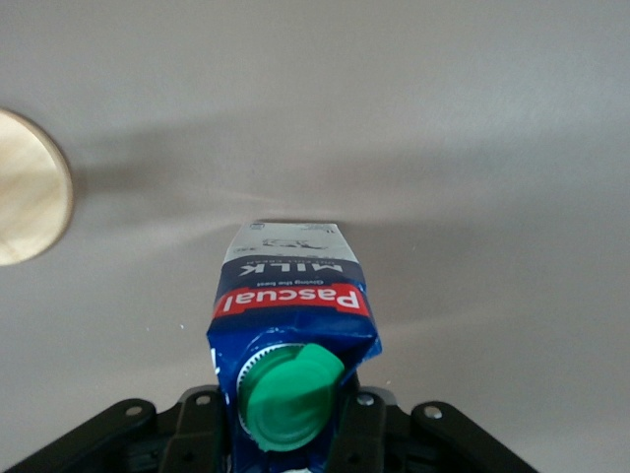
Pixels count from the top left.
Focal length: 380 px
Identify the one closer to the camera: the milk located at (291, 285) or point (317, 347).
Point (317, 347)
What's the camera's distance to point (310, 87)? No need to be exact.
Roughly 12 in
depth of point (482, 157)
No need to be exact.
Roughly 13 in
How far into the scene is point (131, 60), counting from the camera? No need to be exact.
Roughly 12 in
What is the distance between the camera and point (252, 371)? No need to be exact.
Roughly 5 in
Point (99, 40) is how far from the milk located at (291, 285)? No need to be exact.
Roughly 11 in
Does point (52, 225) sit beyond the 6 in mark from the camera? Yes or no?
Yes
